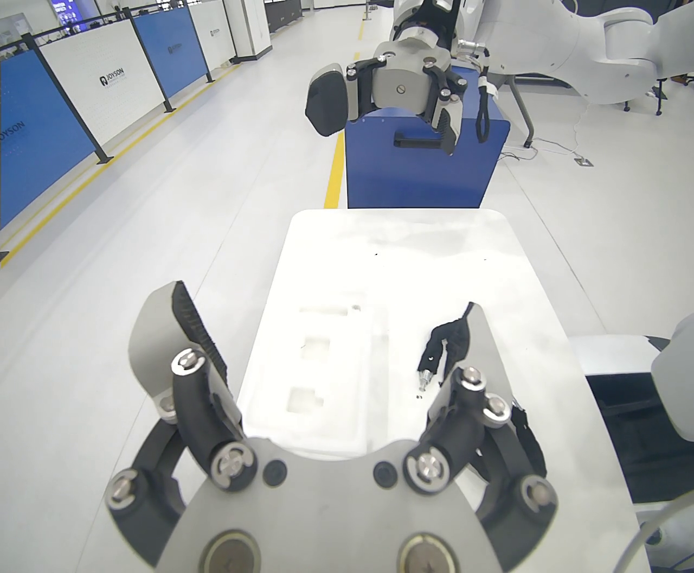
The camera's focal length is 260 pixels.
- Estimate depth: the spot at (367, 310). Answer in millimeters. Format: JSON
- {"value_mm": 500}
- Estimate depth: the spot at (259, 55). Answer in millimeters. Format: JSON
- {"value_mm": 4911}
- Estimate depth: the spot at (268, 360). Answer in millimeters. Format: JSON
- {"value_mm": 454}
- Estimate depth: the spot at (204, 449). Answer in millimeters. Format: JSON
- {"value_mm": 65}
